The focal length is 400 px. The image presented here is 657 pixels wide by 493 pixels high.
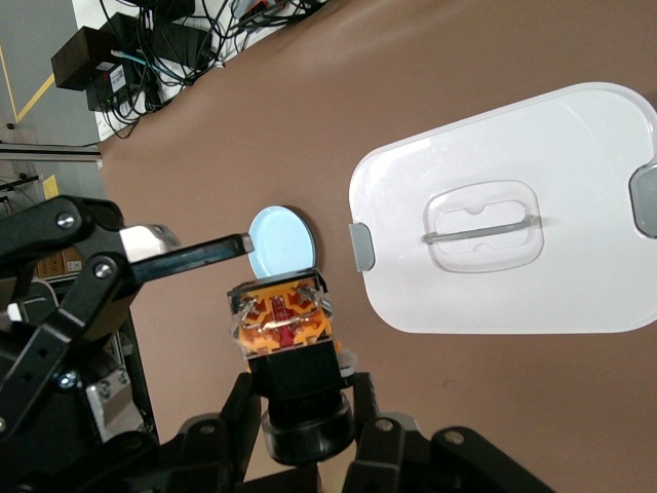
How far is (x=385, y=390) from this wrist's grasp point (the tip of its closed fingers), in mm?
604

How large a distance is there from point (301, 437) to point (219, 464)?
4.6cm

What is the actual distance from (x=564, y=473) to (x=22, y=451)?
0.652 metres

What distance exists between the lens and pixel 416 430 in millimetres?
121

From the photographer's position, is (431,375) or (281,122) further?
(281,122)

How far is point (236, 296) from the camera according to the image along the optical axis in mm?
141

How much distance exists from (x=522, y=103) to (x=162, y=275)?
376 millimetres

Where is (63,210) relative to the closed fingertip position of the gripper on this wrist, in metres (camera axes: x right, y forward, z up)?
(-0.102, 0.002, 0.076)

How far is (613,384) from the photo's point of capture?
0.511m

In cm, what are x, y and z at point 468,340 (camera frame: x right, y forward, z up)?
(21.4, 61.6, -14.4)

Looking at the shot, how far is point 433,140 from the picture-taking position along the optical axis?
1.472 ft

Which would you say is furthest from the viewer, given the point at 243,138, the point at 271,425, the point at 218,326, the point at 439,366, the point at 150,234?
the point at 218,326

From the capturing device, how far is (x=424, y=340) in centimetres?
66.1

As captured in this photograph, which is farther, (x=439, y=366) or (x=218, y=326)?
(x=218, y=326)

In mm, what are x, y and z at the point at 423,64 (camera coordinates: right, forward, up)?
(139, 595, 277)

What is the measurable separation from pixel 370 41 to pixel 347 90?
84 mm

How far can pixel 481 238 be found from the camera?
1.419ft

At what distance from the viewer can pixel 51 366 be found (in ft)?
0.551

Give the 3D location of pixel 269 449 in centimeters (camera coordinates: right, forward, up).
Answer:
(-2.2, 14.1, -7.2)

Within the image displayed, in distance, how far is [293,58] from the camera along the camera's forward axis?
0.737m

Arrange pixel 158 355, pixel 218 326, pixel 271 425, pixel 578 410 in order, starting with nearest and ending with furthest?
pixel 271 425
pixel 578 410
pixel 218 326
pixel 158 355

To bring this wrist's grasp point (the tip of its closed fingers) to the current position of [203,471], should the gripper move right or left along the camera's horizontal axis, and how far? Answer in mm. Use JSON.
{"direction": "left", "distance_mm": 18}

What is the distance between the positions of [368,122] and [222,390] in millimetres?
765

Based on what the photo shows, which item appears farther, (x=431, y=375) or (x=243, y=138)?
(x=243, y=138)

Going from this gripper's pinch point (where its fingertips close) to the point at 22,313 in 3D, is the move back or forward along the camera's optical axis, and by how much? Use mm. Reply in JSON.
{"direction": "forward", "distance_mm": 41}

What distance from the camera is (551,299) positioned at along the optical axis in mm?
398

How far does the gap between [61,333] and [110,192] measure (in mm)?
1222
